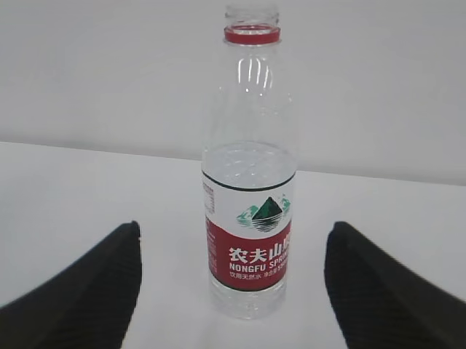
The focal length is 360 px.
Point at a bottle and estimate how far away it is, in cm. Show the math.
Position in the image: (248, 155)
Opposite edges: (202, 161), (295, 161)
Span in the image = 295 - 202 = 93 px
Physical span ≈ 6.0 cm
Distance from the camera = focal length · physical span / span in the image = 360 · 6.0 / 93 = 23.2 cm
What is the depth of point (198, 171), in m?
0.484
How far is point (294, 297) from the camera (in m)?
0.303
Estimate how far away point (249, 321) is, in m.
0.284
